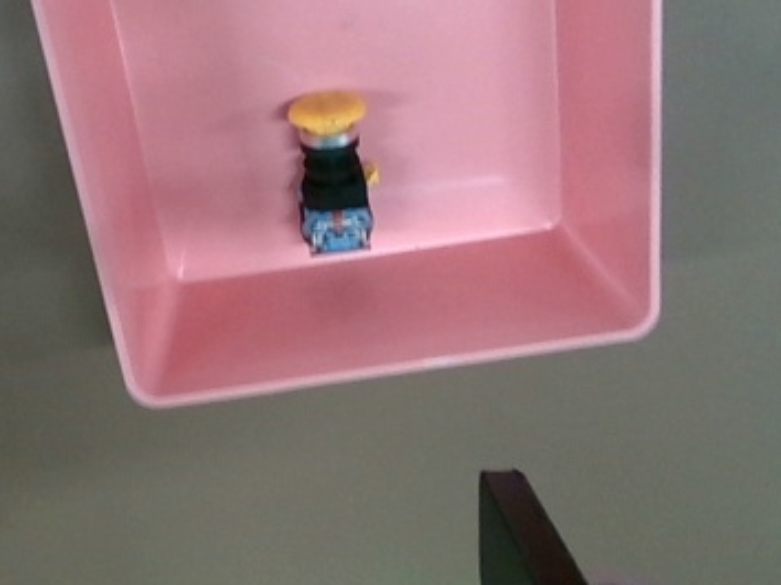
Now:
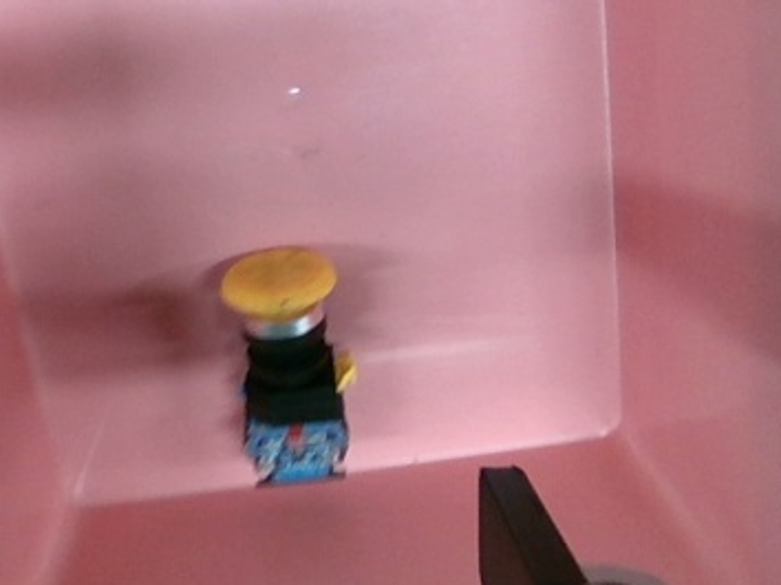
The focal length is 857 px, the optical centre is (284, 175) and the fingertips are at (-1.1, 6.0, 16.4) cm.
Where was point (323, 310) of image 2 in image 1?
[357, 130]
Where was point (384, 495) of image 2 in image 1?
[396, 267]
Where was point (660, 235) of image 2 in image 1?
[582, 83]
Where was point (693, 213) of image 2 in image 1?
[602, 61]
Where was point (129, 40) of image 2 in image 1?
out of view
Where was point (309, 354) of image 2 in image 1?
[347, 161]
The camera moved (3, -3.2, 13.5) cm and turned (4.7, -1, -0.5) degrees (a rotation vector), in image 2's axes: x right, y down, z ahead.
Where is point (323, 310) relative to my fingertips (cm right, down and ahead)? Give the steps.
In image 1: (357, 130)
Lens distortion: small
With the camera's turn undone = (357, 130) rotated by (-4.7, 1, 0.5) degrees = (372, 201)
Shift in y = 201 - 310 = -109 px
Pixels from centre = 201 - 175 = 26 px
Depth = (focal length * move down - pixels from centre * move ahead) / shift = (857 * (-3.2) - 26 * 13.5) / (-109) = (-2742.4 - 351) / (-109) = -3093.4 / (-109) = 28.4 cm
Right of the camera = (x - centre x) * depth / focal length = (323 - 284) * 28.4 / 857 = 1.3 cm
Down from the camera = (y - centre y) * depth / focal length = (310 - 175) * 28.4 / 857 = 4.5 cm
From the fingertips = (right, down, depth) - fingertips = (1.3, 4.5, 28.4) - (-1.1, 6.0, 16.4) = (2.4, -1.5, 12.0) cm
Is that point where the fingertips would close? no
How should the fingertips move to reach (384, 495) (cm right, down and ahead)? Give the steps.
In image 1: (396, 267)
Lens distortion: small
With the camera's turn undone = (396, 267) rotated by (-4.7, 1, 0.5) degrees = (412, 340)
Shift in y = 340 - 495 = -155 px
Pixels from centre = 340 - 175 = 165 px
Depth = (focal length * move down - pixels from centre * move ahead) / shift = (857 * (-3.2) - 165 * 13.5) / (-155) = (-2742.4 - 2227.5) / (-155) = -4969.9 / (-155) = 32.1 cm
Right of the camera = (x - centre x) * depth / focal length = (384 - 284) * 32.1 / 857 = 3.7 cm
Down from the camera = (y - centre y) * depth / focal length = (495 - 175) * 32.1 / 857 = 12.0 cm
From the fingertips = (right, down, depth) - fingertips = (3.7, 12.0, 32.1) - (-1.1, 6.0, 16.4) = (4.8, 6.0, 15.7) cm
Is that point where the fingertips would close? no
